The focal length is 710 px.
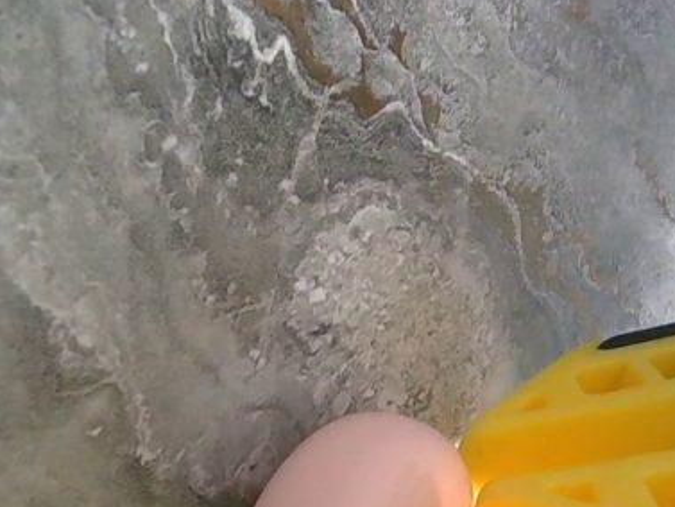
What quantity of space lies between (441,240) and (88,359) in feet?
0.209

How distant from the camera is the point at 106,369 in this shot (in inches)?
2.99

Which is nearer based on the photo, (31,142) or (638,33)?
(31,142)

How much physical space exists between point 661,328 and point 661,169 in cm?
6.5

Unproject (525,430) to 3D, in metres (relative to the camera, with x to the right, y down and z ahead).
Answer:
(0.031, 0.029, 0.113)

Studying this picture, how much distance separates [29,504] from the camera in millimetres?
72

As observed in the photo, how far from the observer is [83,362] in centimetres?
7.4

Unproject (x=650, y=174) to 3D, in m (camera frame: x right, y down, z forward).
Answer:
(0.079, -0.020, 0.180)

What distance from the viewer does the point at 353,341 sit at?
0.106m

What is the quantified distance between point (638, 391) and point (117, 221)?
0.087 m

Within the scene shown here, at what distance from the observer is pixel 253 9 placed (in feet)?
0.272

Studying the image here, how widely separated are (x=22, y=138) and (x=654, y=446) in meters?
0.103

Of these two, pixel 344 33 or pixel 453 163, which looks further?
pixel 453 163

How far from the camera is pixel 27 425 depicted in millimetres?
70

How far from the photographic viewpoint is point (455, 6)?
4.33 inches

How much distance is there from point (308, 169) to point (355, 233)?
0.014 m

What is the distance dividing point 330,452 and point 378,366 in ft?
0.089

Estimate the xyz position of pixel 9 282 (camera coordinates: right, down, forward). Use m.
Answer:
(-0.032, 0.003, 0.067)

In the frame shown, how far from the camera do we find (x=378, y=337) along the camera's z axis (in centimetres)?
11.0

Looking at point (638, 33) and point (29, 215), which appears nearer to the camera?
point (29, 215)

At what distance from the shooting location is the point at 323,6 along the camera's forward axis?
0.297 ft

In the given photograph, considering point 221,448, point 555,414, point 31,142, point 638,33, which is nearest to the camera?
point 31,142

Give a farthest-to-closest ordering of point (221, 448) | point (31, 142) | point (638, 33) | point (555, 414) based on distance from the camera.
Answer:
point (638, 33) → point (555, 414) → point (221, 448) → point (31, 142)
